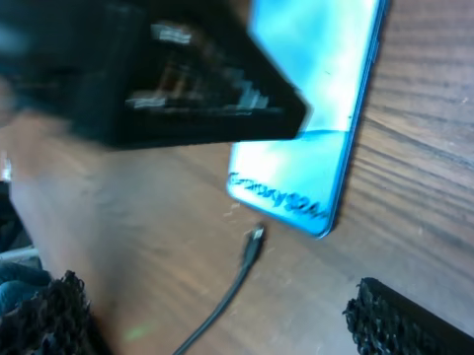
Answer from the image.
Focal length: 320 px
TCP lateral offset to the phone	right: 2in
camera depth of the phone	6in
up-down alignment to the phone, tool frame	up: 3in
